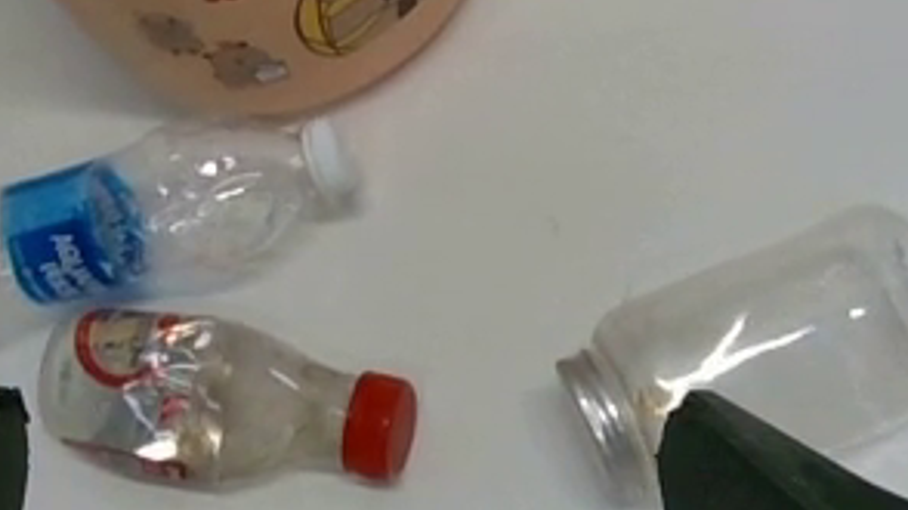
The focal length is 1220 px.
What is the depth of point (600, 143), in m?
0.519
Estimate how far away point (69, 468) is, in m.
0.520
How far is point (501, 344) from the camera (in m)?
0.491
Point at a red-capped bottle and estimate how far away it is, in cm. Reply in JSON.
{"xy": [174, 397], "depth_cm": 48.3}
